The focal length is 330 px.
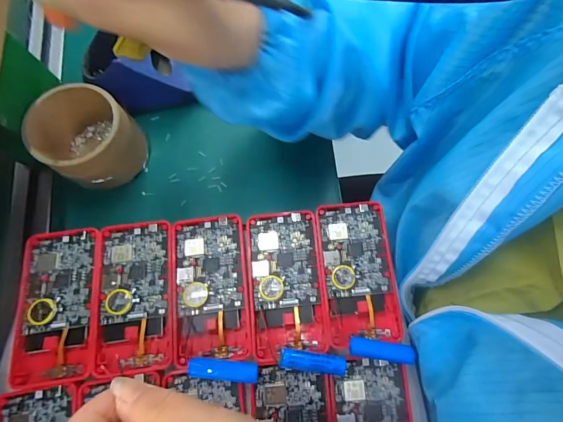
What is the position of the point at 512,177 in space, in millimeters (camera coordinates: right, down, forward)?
(128, -19, 175)

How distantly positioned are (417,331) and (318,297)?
0.274 ft

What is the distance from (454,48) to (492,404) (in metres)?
0.23

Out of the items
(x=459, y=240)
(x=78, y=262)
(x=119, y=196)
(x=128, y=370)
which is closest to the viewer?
(x=459, y=240)

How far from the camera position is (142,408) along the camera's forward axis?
0.523ft

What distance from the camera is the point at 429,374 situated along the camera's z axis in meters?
0.24

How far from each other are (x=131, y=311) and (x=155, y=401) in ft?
0.48

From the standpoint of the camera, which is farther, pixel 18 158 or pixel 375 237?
pixel 18 158

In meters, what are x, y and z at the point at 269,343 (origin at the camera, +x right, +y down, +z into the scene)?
(-0.009, 0.109, 0.276)

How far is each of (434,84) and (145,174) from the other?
29.6 cm

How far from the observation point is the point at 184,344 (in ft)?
0.93

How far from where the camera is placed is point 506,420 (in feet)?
0.56

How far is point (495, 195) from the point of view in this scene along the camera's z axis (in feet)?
0.59

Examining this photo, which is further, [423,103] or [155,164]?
[155,164]

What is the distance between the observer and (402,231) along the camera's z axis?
10.86 inches

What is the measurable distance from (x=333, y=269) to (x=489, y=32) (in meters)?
0.21

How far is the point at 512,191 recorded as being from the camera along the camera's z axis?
0.17m

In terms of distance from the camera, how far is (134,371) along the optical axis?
0.28m

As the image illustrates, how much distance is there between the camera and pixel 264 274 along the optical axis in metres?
0.29

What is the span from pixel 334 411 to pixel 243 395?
0.242ft

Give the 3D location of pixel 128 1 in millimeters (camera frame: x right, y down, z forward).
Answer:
(-72, -99, 167)

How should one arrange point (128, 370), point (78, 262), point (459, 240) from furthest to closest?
1. point (78, 262)
2. point (128, 370)
3. point (459, 240)
